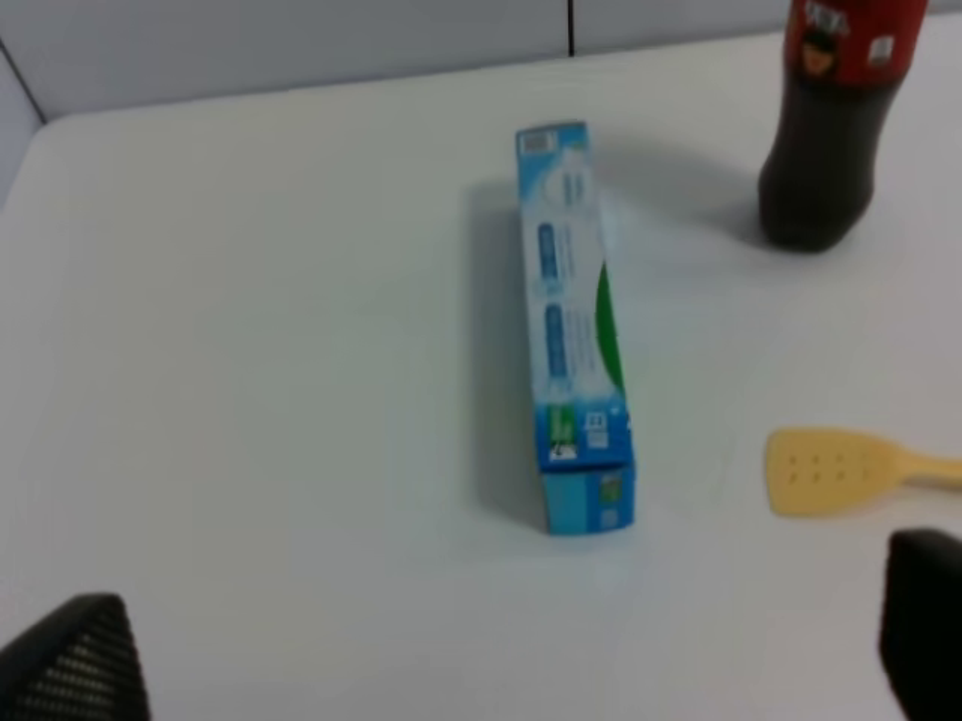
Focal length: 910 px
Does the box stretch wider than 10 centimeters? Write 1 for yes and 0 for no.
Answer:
0
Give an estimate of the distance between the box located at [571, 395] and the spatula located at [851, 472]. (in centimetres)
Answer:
Approx. 14.8 centimeters.
